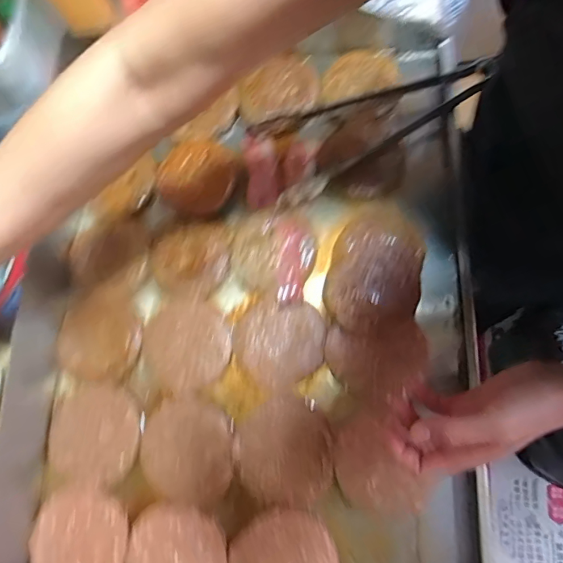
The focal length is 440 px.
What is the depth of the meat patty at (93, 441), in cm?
49.7
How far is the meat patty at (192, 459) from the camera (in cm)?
47.5
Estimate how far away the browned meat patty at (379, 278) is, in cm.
48.6
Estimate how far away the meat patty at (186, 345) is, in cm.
50.9
